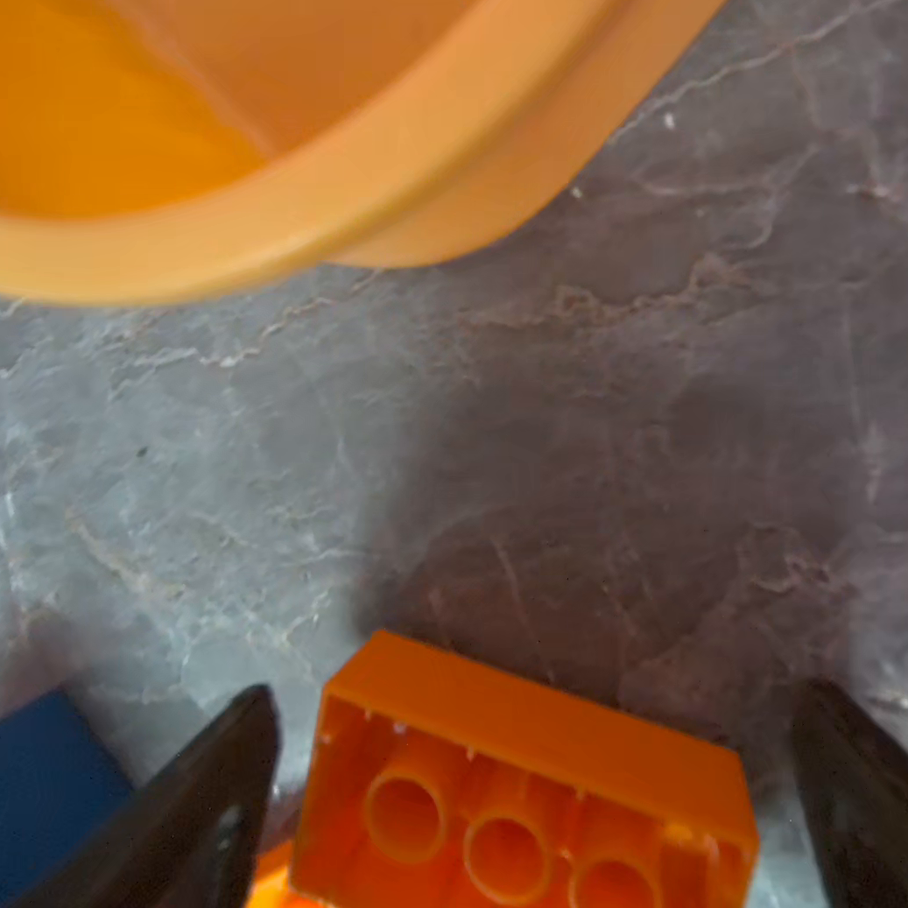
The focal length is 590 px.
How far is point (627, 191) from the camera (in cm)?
9.9
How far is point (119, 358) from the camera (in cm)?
11.9
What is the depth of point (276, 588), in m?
0.12
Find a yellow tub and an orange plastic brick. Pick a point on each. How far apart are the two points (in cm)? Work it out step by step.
Yellow tub: at (169, 87), depth ≈ 10.2 cm
Orange plastic brick: at (502, 803), depth ≈ 8.5 cm
Offset in the image plane ≈ 11.9 cm
Depth offset = 10.2 - 8.5 = 1.7 cm
Total distance = √(offset in the image plane² + depth offset²) = √(11.9² + 1.7²) = 12.0 cm
